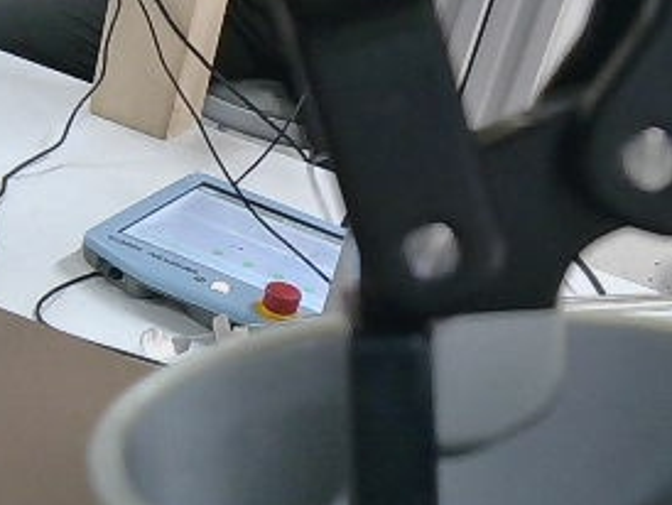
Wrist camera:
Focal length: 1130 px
[request] What's the camera depth reading for the spot at pixel [192, 253]?
[reply] 94.3 cm.
[request] The spot at pixel [278, 256] — depth?
[reply] 98.3 cm.
[request] In this picture, how far from the camera is the spot at pixel [577, 373]?
[reply] 15.3 cm.
[request] Between the spot at pixel [133, 349] and the spot at pixel [212, 430], which is nearer the lens?
[reply] The spot at pixel [212, 430].
